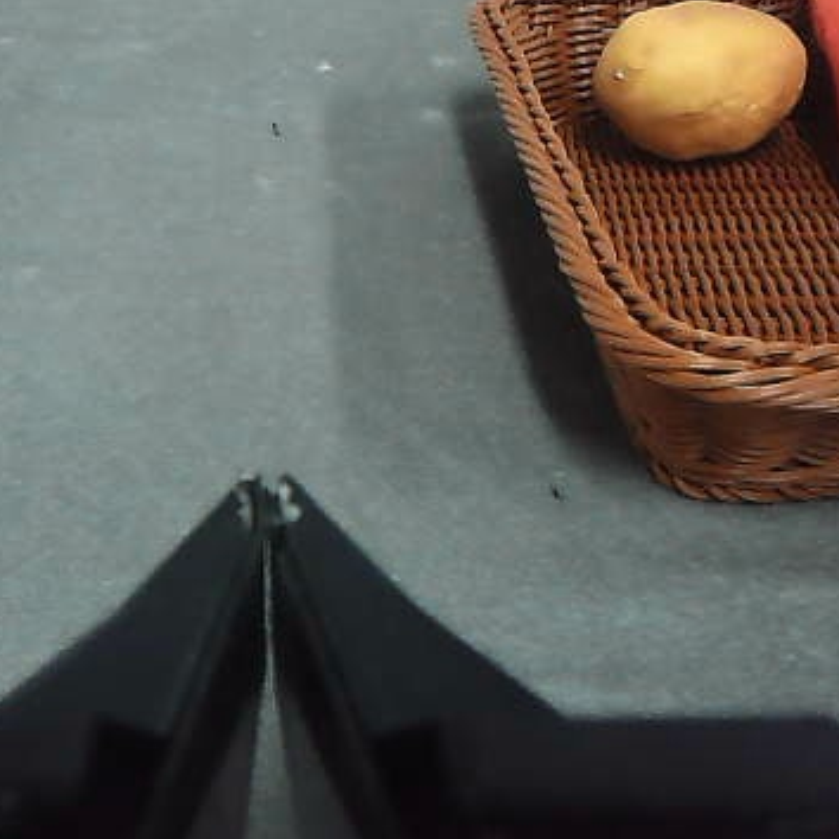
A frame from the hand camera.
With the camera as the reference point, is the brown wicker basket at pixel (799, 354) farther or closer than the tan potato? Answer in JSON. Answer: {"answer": "closer"}
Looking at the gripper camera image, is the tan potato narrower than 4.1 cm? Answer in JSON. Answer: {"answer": false}
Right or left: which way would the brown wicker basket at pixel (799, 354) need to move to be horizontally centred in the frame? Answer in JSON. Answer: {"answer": "left"}
